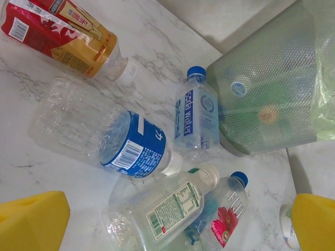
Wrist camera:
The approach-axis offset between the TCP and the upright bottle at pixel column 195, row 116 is 0.218 m.
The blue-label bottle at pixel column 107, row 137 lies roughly 0.164 m from the fingertips.
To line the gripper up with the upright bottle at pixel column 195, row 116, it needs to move 0.020 m to the right.
